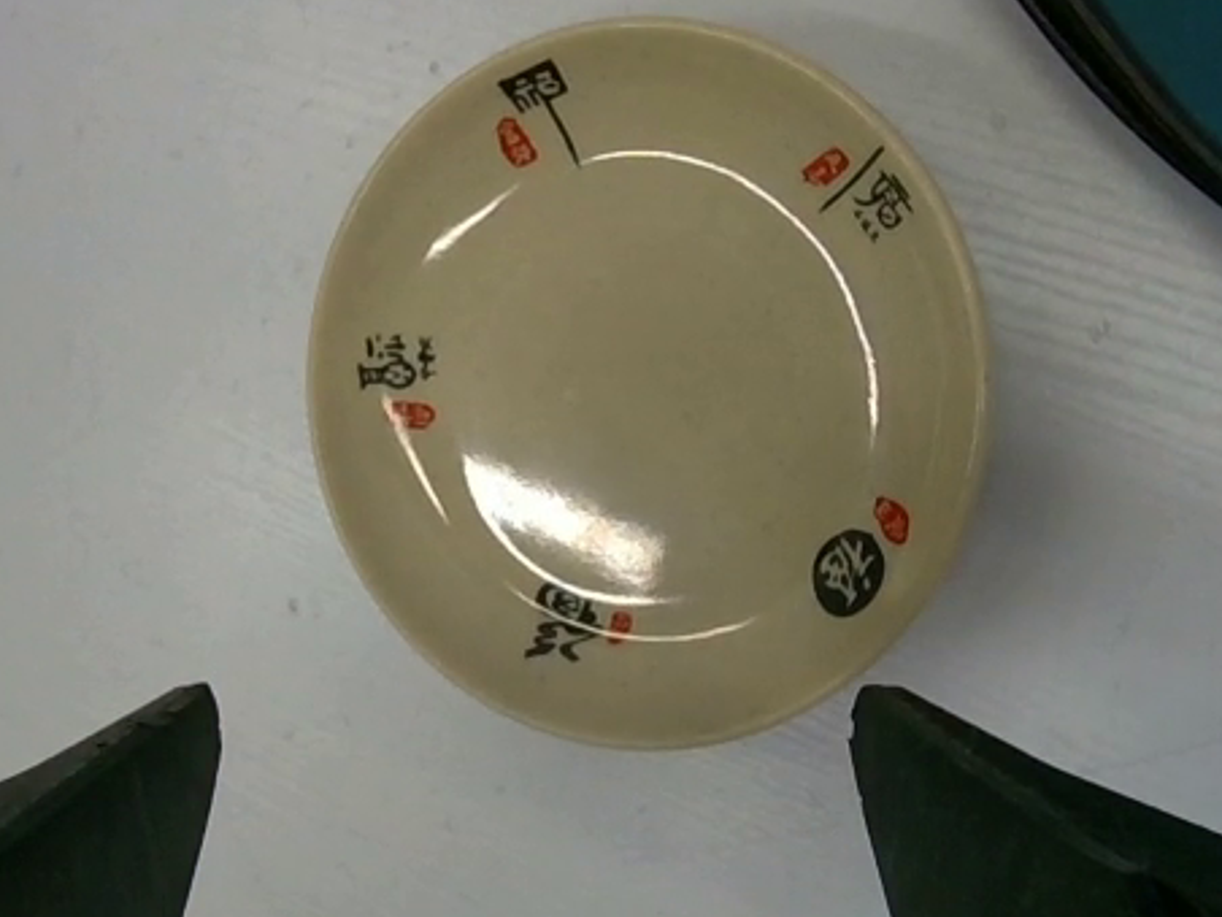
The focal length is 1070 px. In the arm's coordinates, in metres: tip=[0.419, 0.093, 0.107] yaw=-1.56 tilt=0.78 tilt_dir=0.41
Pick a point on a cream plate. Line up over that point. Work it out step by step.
Cream plate: pixel (647, 358)
Spot straight below the gripper: (696, 587)
Offset right in the image: about -0.013 m
Offset up in the image: about 0.053 m
Image right, in the arm's axes = (cos(yaw), sin(yaw)) = (cos(-1.56), sin(-1.56)) = (0.011, -1.000)
Image up, in the arm's axes = (-sin(yaw), cos(yaw)) = (1.000, 0.011)
Move = offset right * image right + offset up * image up = -0.013 * (0.011, -1.000) + 0.053 * (1.000, 0.011) = (0.053, 0.014) m
Target = tip + move = (0.419, 0.093) + (0.053, 0.014) = (0.472, 0.107) m
Distance to move = sqrt(0.053^2 + 0.014^2) = 0.055 m
Lined up already (within 0.02 m)? 0.055 >= 0.02, so no
